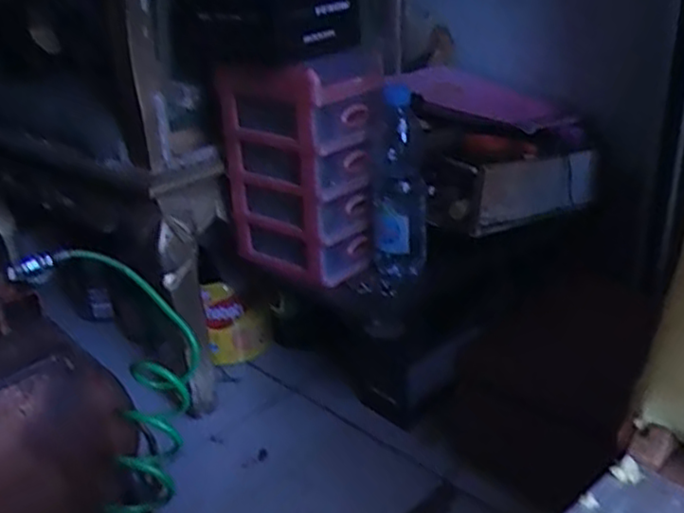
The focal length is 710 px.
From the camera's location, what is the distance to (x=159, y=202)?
88.1 cm

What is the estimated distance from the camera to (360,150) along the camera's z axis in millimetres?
855

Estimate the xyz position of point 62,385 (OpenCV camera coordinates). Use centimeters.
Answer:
(-25.0, 11.6, 63.3)

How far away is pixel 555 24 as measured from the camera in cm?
109.8

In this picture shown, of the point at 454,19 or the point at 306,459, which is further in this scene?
the point at 454,19

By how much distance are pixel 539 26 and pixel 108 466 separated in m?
0.881

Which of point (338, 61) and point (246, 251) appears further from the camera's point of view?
point (246, 251)

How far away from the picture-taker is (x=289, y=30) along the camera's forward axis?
0.742 meters

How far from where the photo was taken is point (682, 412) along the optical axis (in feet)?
1.541

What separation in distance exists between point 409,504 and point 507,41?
71.9cm

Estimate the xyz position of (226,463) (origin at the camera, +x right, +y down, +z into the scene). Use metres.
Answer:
(-0.159, 0.286, 0.978)

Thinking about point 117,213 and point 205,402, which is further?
point 205,402

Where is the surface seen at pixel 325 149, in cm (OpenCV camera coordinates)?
(-1.9, -12.4, 81.9)

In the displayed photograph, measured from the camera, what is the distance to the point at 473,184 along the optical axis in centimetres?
83.3

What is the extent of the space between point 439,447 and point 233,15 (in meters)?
0.606

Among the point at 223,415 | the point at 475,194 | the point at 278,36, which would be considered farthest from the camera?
the point at 223,415

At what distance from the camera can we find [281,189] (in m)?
0.958

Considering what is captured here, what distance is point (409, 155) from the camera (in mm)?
851

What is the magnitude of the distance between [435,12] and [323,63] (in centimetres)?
44.7

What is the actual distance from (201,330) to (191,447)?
166mm

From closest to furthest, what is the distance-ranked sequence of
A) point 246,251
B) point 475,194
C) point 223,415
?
point 475,194
point 246,251
point 223,415

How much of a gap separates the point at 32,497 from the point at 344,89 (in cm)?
52.7

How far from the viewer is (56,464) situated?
25.79 inches
